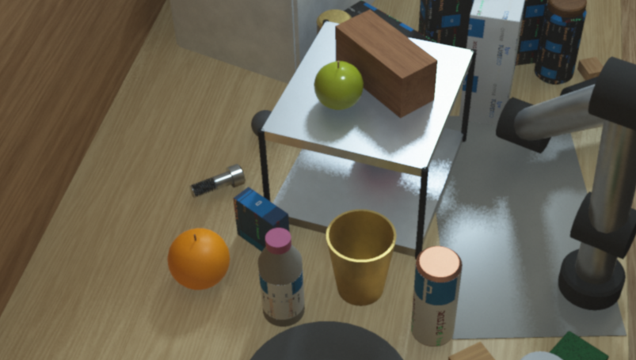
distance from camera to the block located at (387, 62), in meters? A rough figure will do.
1.2
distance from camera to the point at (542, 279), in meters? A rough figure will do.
1.3
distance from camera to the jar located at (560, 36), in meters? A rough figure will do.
1.5
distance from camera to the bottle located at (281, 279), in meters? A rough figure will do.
1.2
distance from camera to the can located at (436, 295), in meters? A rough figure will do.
1.1
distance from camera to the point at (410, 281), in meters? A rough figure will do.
1.3
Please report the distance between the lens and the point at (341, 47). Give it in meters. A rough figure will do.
1.3
